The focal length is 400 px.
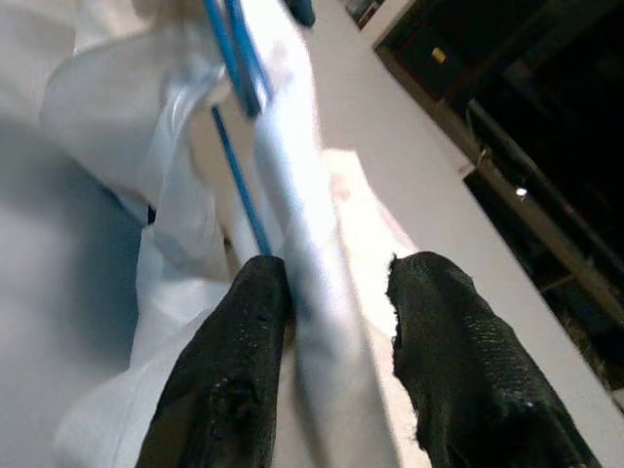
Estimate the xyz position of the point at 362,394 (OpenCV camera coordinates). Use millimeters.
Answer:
(11, 36, 86)

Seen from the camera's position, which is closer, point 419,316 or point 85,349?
point 419,316

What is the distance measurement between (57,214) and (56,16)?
0.171m

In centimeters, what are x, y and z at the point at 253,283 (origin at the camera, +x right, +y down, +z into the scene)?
(-1.2, 1.1, 8.1)

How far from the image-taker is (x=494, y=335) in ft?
0.210

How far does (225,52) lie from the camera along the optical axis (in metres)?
0.109

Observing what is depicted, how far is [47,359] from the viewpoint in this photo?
15.6 centimetres

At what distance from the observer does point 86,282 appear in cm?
18.2

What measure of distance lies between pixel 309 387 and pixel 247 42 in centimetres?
9.0

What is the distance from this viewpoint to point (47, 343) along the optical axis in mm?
159

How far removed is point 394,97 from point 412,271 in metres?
0.781

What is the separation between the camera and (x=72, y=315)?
0.560 ft

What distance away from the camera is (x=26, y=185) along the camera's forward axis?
7.49 inches

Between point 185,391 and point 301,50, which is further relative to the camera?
point 301,50

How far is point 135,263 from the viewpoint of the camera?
20.3 cm

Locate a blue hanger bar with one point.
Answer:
(243, 190)

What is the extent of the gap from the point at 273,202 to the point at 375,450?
0.063 meters

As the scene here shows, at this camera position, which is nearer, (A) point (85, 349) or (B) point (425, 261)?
(B) point (425, 261)
